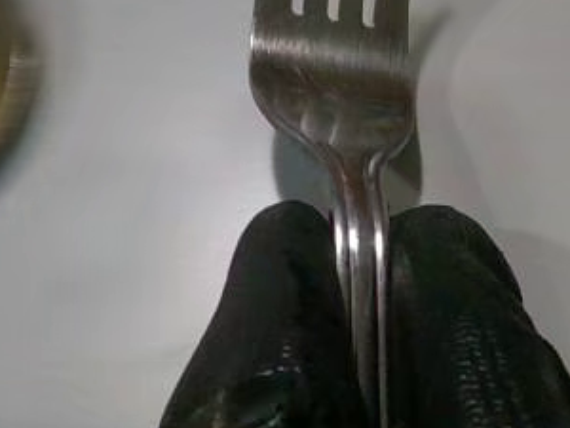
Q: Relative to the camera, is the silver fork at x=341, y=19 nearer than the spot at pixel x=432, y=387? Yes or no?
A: no
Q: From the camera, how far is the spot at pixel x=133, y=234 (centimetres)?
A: I'd estimate 11.9cm.
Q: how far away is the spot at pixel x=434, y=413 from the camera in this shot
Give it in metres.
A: Depth: 0.067m.
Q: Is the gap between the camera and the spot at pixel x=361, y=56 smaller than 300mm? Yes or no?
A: yes
